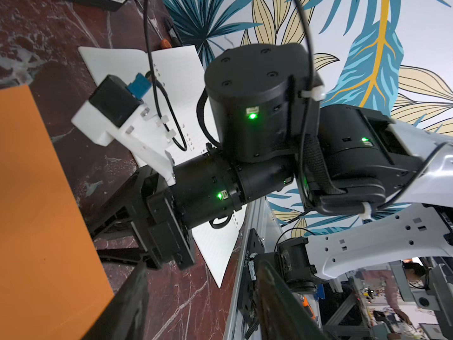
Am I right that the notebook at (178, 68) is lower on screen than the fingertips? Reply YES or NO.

NO

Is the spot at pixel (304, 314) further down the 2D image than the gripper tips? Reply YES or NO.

YES

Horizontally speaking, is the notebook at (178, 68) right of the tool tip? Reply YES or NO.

NO

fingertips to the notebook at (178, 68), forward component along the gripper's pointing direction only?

42.6 cm

